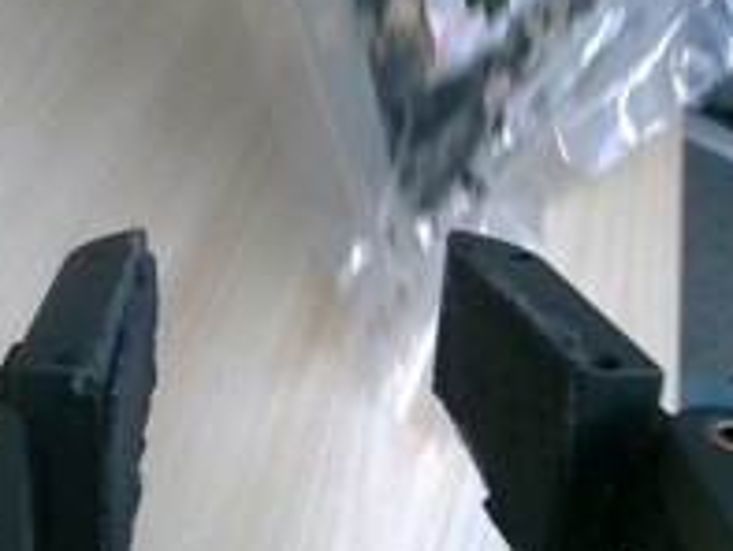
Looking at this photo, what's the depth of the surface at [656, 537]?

about 0.077 meters

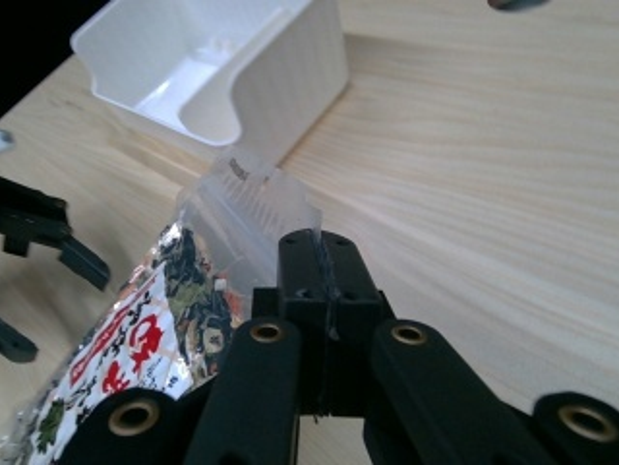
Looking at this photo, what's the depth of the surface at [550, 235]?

about 0.233 meters

